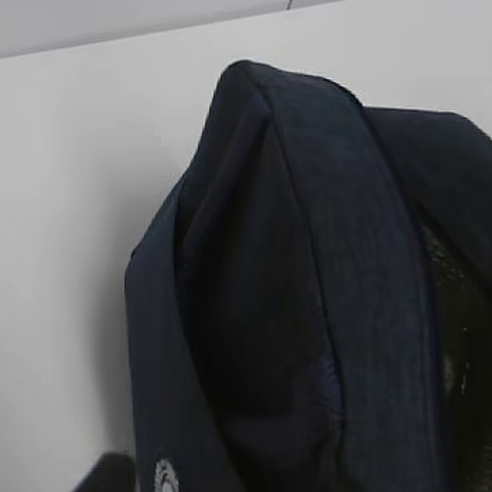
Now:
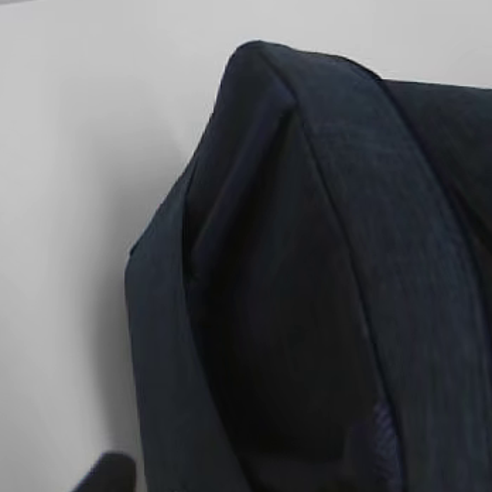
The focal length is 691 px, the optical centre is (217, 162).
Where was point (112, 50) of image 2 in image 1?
[109, 98]
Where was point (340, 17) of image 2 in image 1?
[328, 63]
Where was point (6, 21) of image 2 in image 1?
[7, 73]
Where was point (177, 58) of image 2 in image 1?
[171, 105]
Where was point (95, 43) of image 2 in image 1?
[92, 91]
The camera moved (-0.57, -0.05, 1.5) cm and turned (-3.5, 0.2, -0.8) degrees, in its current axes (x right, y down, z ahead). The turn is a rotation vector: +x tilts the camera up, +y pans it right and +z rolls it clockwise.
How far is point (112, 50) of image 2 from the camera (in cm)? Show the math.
Match in image 1: (109, 98)
Lens distortion: small
Corrected for the turn = (109, 98) rotated by (3.5, -0.2, 0.8) degrees = (107, 54)
Parallax in x = 107 - 112 = -5 px, too small to triangulate
Estimated depth ≈ 45.7 cm
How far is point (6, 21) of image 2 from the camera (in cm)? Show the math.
Match in image 1: (7, 73)
Lens distortion: small
Corrected for the turn = (7, 73) rotated by (3.5, -0.2, 0.8) degrees = (4, 27)
Parallax in y = 27 - 21 = 6 px, too small to triangulate
Estimated depth ≈ 45.4 cm
